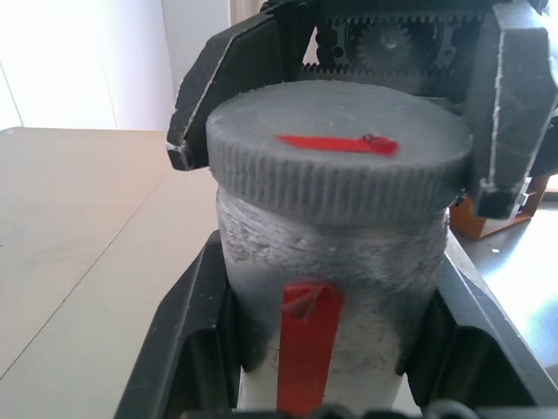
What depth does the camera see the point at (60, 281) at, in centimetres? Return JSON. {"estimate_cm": 32.1}
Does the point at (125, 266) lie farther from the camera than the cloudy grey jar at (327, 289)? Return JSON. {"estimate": true}
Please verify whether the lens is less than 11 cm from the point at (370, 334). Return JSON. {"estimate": true}
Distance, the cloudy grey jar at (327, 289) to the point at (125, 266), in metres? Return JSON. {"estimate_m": 0.330}
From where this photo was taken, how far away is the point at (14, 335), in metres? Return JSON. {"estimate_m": 0.266}
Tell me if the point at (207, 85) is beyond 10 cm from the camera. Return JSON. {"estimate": false}
